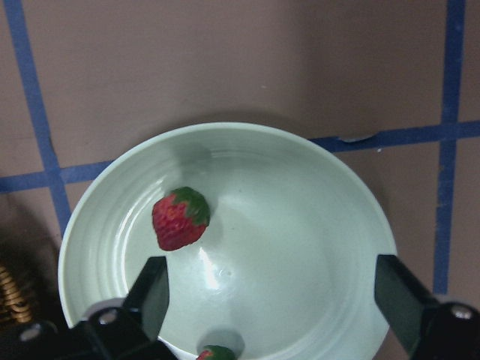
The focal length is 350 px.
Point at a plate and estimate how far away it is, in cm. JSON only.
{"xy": [274, 284], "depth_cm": 22.2}
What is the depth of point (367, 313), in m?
0.213
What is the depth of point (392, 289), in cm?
12.7
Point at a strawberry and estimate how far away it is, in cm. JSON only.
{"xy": [181, 214], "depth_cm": 18.9}
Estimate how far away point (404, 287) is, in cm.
11.6
